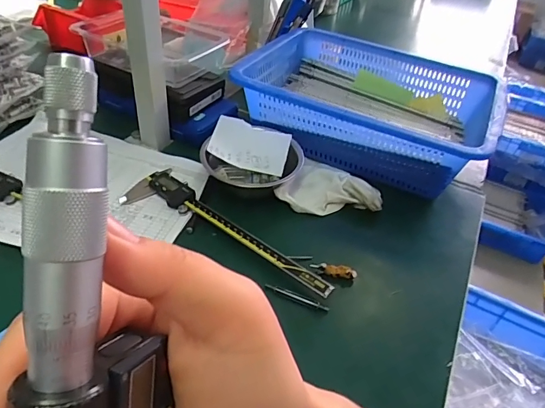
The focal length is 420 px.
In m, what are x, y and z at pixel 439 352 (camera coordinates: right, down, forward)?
(0.156, 0.140, 0.397)

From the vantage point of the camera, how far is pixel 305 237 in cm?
50.7

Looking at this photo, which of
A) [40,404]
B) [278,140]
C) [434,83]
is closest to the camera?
[40,404]

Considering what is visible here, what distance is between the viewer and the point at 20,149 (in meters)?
0.572

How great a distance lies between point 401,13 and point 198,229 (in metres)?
2.024

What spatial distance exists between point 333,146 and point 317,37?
243mm

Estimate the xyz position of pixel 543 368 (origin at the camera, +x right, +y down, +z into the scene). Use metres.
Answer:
(0.416, 0.254, 0.649)

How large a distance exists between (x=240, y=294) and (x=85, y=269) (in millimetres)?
43

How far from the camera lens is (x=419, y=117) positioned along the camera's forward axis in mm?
625

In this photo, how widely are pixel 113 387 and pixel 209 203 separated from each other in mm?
421

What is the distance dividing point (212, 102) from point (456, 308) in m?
0.422

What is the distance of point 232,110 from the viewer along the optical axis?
25.09 inches

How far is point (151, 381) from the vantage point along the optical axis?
0.129 m

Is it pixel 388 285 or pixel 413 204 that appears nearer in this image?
pixel 388 285

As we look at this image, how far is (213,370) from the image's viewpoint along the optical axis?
0.125 metres

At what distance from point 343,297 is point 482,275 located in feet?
4.353

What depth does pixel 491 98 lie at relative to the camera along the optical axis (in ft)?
1.905

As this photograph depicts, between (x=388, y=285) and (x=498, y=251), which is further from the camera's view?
(x=498, y=251)

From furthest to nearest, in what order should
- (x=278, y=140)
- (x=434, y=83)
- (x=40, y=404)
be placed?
(x=434, y=83) > (x=278, y=140) > (x=40, y=404)

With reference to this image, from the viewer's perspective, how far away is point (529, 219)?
4.626ft

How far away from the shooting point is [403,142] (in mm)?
506

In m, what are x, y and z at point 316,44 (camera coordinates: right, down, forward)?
(0.074, -0.268, 0.707)

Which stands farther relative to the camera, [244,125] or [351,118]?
[244,125]
